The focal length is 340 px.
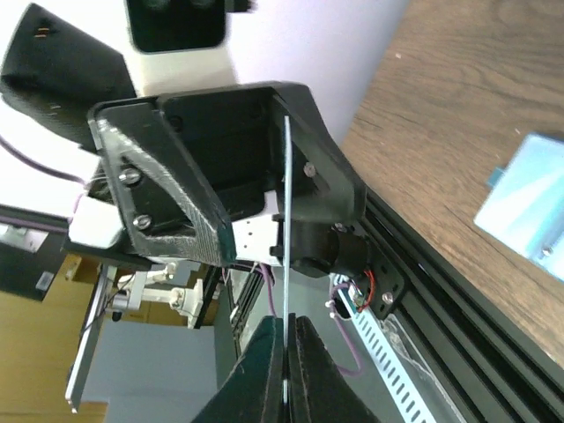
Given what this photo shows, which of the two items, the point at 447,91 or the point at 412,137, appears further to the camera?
the point at 412,137

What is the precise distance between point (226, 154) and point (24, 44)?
0.413 ft

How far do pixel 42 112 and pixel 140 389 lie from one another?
3.810m

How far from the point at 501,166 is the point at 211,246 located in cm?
36.1

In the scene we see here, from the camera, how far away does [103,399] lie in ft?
10.534

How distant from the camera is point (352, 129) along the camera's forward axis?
0.662m

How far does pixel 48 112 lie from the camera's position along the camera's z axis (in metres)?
0.204

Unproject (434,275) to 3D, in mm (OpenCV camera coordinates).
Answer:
(182, 76, 405)

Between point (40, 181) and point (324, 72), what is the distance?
59.6 cm

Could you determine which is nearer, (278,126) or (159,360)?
(278,126)

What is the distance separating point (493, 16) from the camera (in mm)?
410

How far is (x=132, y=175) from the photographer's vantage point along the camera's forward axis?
0.454 feet

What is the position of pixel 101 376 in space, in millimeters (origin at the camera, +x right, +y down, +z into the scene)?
(-1776, 1646, 3387)

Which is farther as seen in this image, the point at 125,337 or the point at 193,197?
the point at 125,337

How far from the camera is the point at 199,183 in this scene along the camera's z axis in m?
0.110

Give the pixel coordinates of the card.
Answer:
(286, 256)

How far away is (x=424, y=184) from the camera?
452 mm

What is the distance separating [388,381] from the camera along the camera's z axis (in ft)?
1.384
